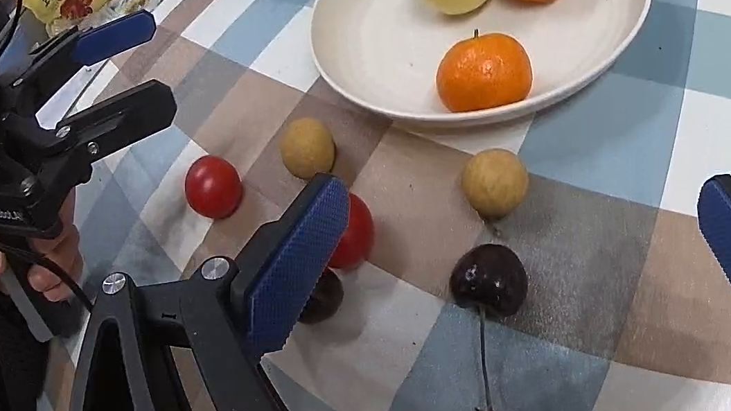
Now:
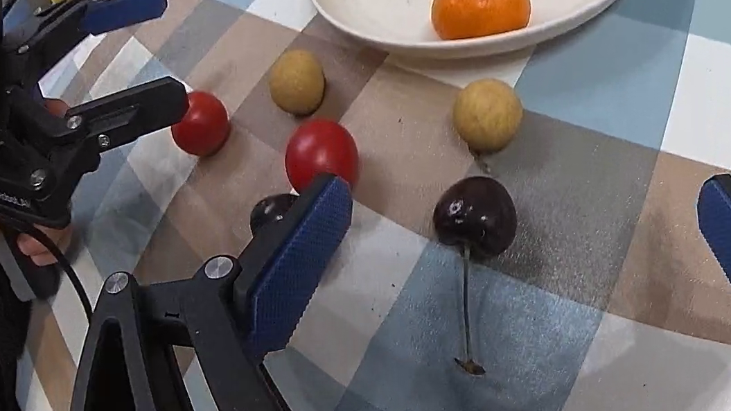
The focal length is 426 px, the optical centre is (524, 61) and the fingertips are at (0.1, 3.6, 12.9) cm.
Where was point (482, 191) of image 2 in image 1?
[494, 257]
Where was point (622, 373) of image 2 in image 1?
out of view
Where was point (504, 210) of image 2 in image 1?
[515, 273]
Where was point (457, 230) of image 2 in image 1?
[473, 295]
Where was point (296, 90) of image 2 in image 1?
[308, 159]
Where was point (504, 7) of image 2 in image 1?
[507, 79]
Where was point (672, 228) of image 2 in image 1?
[673, 280]
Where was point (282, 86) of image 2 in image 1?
[294, 156]
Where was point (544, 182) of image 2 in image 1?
[552, 243]
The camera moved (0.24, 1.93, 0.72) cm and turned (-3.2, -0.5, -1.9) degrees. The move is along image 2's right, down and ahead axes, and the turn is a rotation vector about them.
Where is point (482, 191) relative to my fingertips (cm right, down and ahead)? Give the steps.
Same point in image 1: (494, 257)
Lens distortion: too large to triangulate
Depth ~ 13.7 cm
Right of the camera = (x - centre x) * depth / focal length = (482 - 524) * 13.7 / 426 = -1.4 cm
Down from the camera = (y - centre y) * depth / focal length = (191 - 61) * 13.7 / 426 = 4.2 cm
From the fingertips = (right, down, depth) - fingertips = (-1.4, 4.2, 13.7) - (0.1, 3.6, 12.9) = (-1.5, 0.6, 0.8) cm
Would the fingertips close on that exact spot? maybe
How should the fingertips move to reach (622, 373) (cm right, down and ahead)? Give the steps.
Same point in image 1: out of view, so can't triangulate
Depth ~ 10.9 cm
Right of the camera ~ 3.2 cm
Down from the camera ~ 10.2 cm
From the fingertips = (right, down, depth) - fingertips = (3.2, 10.2, 10.9) - (0.1, 3.6, 12.9) = (3.1, 6.6, -2.0) cm
Would the fingertips close on that exact spot? no
